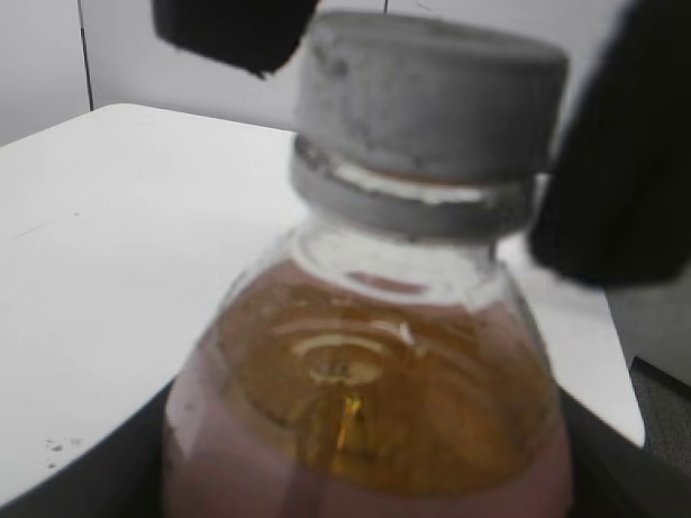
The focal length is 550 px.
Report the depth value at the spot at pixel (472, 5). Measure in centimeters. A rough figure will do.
Around 56cm.
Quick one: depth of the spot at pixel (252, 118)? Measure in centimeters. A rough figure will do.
Around 68cm.
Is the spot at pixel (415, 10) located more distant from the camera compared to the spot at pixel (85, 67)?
No.
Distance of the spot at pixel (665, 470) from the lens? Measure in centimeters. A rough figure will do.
Around 7cm.
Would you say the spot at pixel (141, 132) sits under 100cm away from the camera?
Yes.
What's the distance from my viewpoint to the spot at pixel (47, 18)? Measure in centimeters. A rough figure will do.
Around 62cm.
